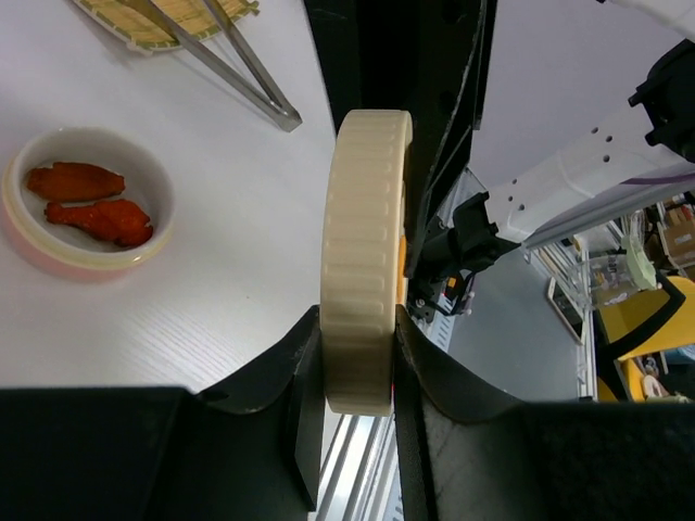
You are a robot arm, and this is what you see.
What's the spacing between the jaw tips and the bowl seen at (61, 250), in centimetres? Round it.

around 24 cm

